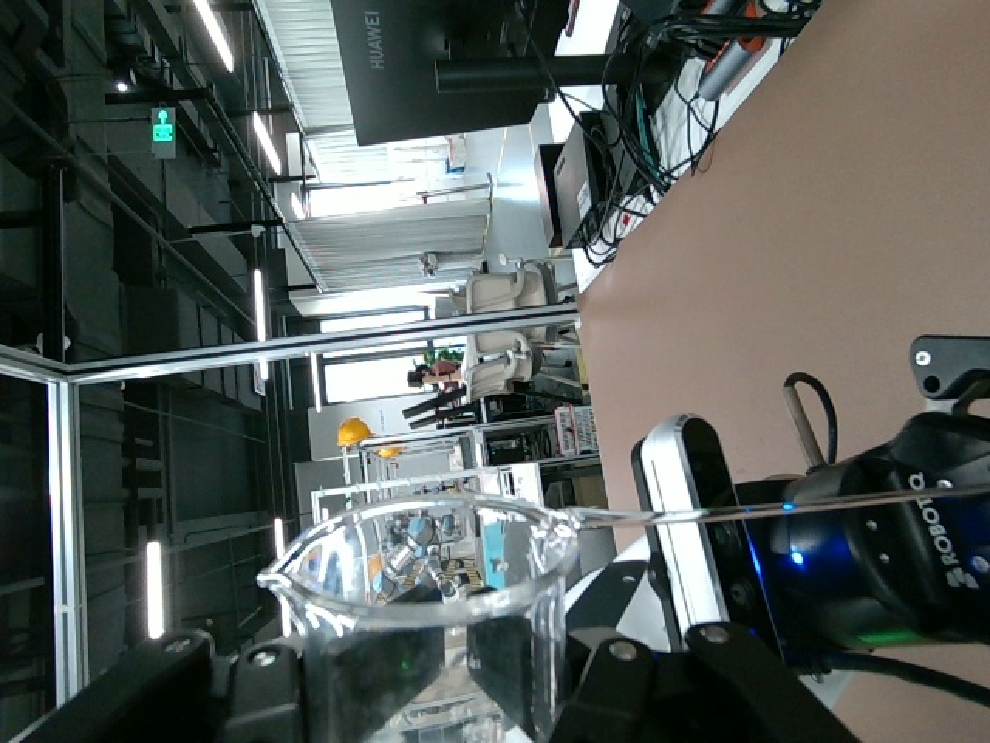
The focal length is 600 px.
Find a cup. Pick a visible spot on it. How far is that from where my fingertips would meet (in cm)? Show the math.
Where the fingertips would meet: at (459, 591), depth ≈ 16.4 cm
Cup: at (441, 650), depth ≈ 10.6 cm
Ahead = object depth - fingertip depth = 10.6 - 16.4 = -5.8 cm
Right of the fingertips ≈ 0.1 cm
Down from the fingertips ≈ -1.1 cm
Distance = √(ahead² + right² + down²) = √((-5.8)² + 0.1² + (-1.1)²) = 5.9 cm
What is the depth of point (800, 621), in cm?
19.1
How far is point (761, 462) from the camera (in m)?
0.713
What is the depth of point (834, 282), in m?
0.552
